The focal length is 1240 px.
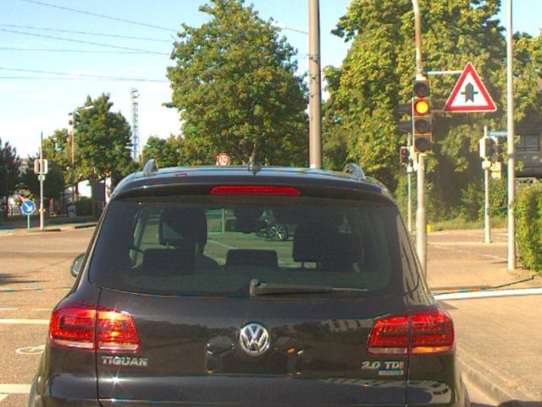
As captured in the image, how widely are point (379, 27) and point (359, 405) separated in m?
46.5

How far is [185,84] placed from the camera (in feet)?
230

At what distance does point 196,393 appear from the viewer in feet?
15.3

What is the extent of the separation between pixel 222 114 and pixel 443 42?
20.5m

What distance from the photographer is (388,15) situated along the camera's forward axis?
50.7m

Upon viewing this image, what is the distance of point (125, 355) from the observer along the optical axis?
15.4 ft

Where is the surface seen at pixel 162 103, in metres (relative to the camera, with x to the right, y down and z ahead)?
(-6.11, -5.33, 69.78)

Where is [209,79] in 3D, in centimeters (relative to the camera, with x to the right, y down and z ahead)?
(-331, -636, 6725)

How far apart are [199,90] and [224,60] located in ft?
7.30

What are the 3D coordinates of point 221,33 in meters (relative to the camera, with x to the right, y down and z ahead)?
(-2.77, -9.06, 69.39)

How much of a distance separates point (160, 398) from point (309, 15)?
47.7m

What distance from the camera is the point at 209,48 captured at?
68139 mm

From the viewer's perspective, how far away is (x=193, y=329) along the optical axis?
4.63 m

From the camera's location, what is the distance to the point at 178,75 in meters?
70.5

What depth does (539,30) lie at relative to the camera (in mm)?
51206

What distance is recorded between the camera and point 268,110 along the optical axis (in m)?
67.8
